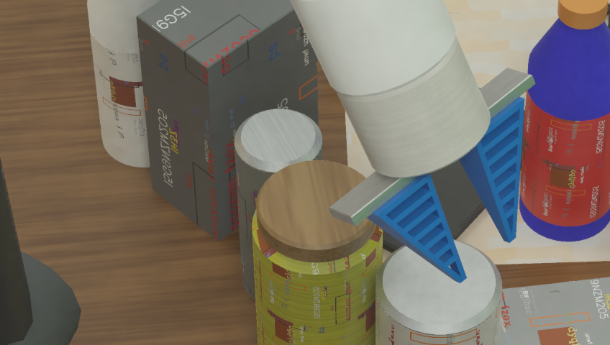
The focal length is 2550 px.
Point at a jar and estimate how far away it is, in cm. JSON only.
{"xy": [313, 259], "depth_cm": 146.2}
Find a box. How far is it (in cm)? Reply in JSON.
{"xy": [216, 93], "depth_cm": 155.9}
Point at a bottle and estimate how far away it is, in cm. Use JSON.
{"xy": [568, 126], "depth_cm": 157.0}
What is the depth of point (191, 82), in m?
1.562
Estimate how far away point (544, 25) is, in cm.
178.6
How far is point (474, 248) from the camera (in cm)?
150.1
